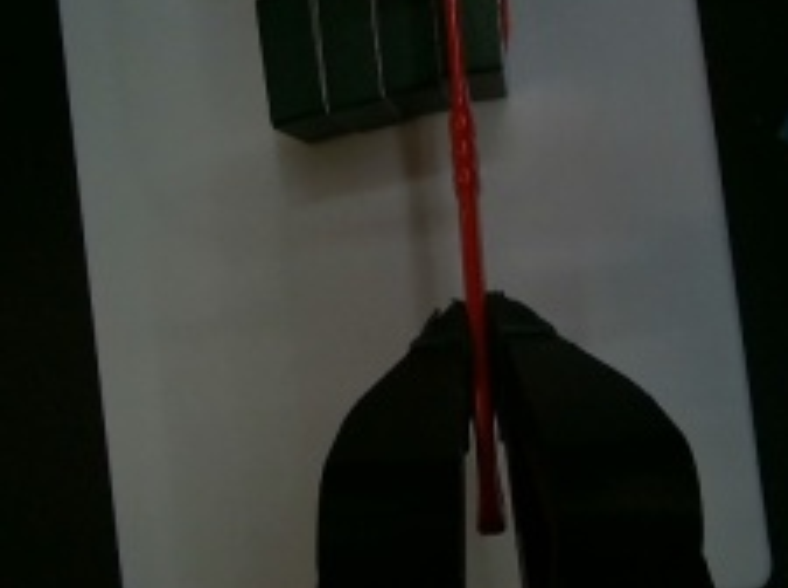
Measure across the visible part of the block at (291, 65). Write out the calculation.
True span ~ 1.9 cm
Edges: (265, 71), (320, 60)
Apparent span = sqrt((320 - 265)**2 + (71 - 60)**2) = 56 px
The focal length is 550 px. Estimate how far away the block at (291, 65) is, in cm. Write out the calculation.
Distance = focal length * true span / apparent span = 550 * 1.9 / 56 = 18.7 cm
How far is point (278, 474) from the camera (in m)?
0.217
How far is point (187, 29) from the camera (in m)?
0.225
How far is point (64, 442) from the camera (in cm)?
23.1
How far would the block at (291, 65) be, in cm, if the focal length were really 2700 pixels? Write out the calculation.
Distance = focal length * true span / apparent span = 2700 * 1.9 / 56 = 91.6 cm
